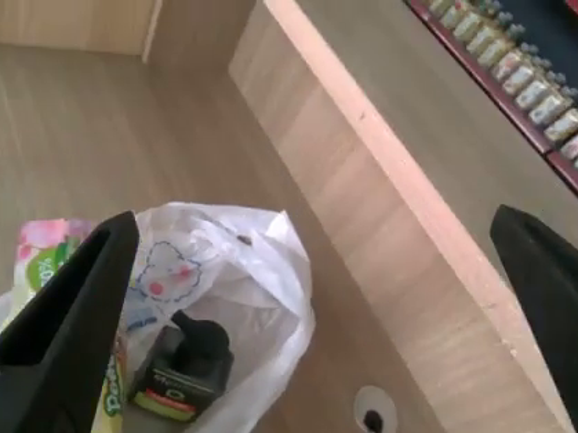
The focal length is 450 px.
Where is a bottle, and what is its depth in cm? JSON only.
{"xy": [182, 366], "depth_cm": 32.2}
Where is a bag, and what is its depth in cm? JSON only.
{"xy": [237, 276], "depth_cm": 47.7}
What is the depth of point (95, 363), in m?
0.091
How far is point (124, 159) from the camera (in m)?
0.535
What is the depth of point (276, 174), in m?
0.613
